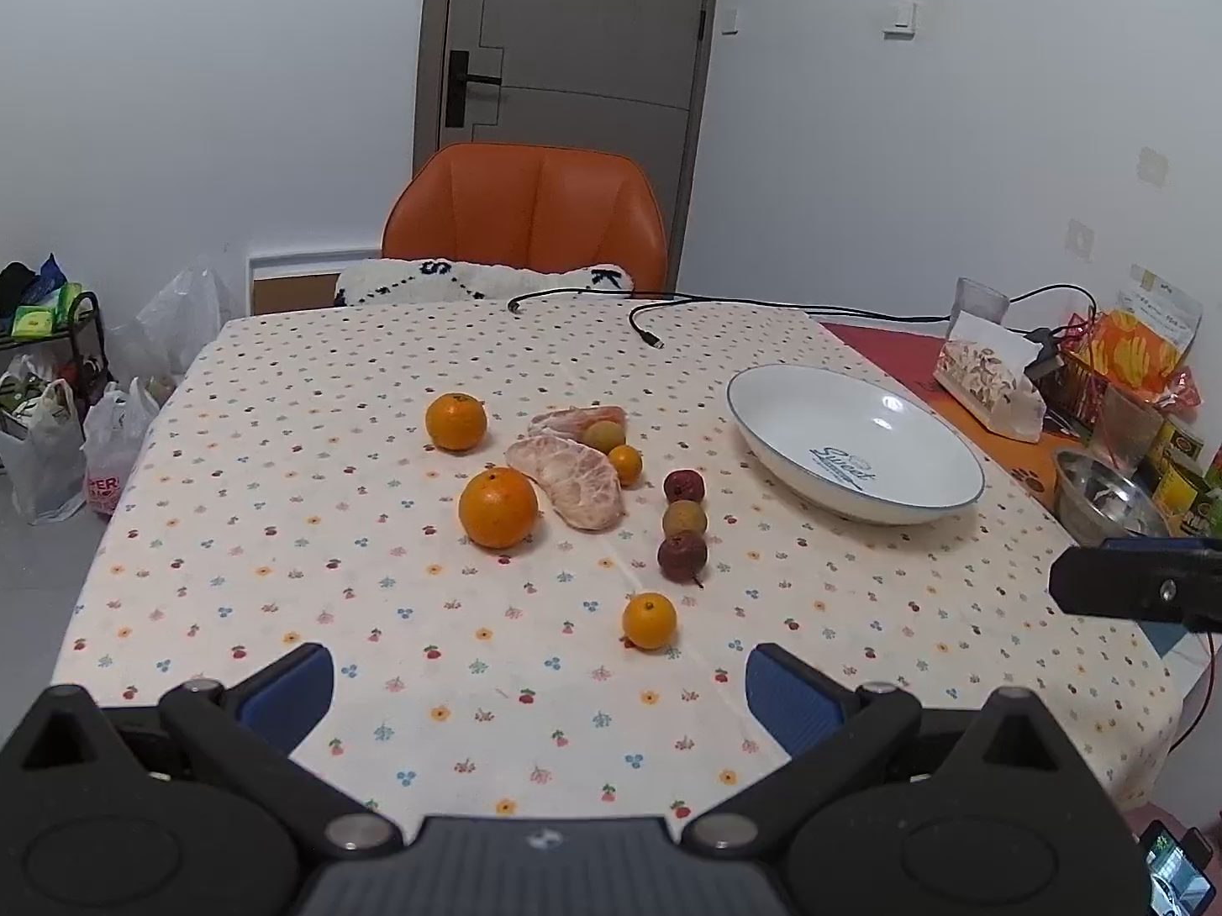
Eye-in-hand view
So how far away from us is the white plate @ column 850, row 444 in this picture? Report lengths in cm. A rough figure will do. Leave out the unit.
45

whats closer to the camera the small orange fruit @ column 458, row 422 or the large orange @ column 496, row 509
large orange

Not the pixel distance, the real one: how far is the white plate @ column 850, row 444 from the large orange @ column 496, row 509? Report lengths in cm. A rough figure will do. Leave out the unit.
31

How wide does the hand have to open to take the large orange @ column 496, row 509? Report lengths in cm. A rough figure will do. Leave out the unit.
4

The small orange fruit @ column 458, row 422: how wide? Report lengths in cm. A rough figure will do. Leave out the unit.
4

